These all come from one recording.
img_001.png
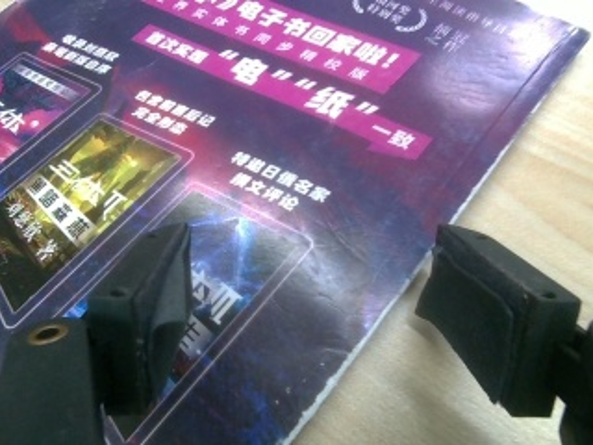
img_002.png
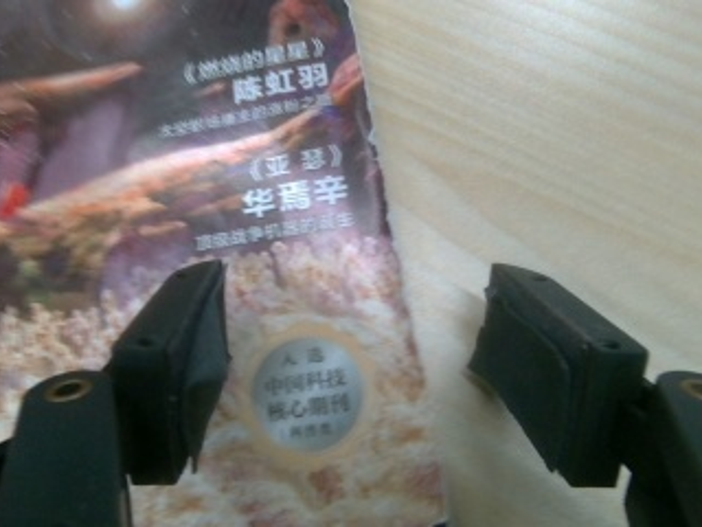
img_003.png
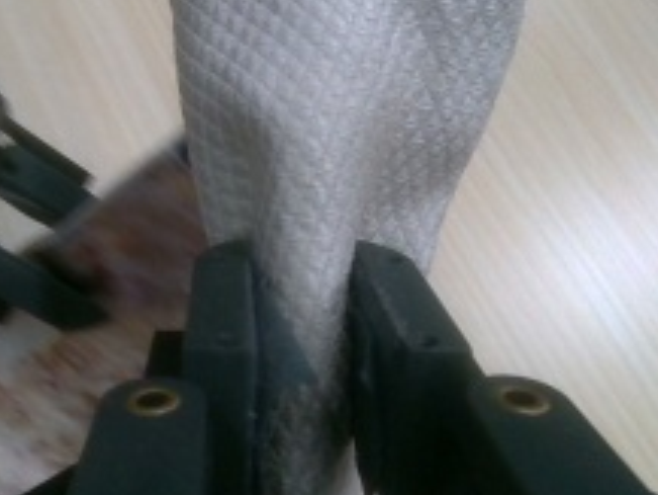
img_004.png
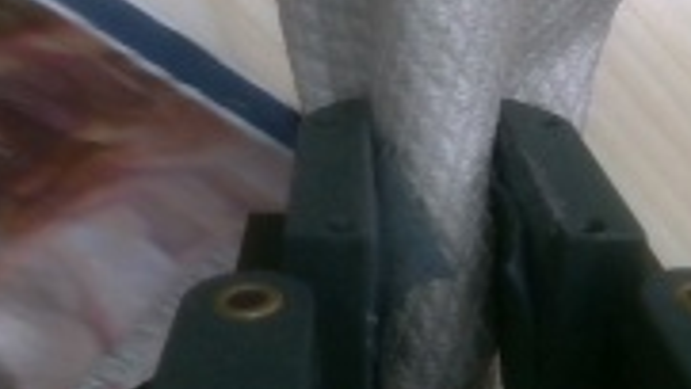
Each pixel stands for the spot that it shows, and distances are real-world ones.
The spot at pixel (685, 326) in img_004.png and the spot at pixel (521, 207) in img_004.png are 23 millimeters apart.
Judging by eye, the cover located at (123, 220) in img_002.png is 116 millimeters from the camera.
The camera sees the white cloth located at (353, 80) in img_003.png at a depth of 91 millimeters.
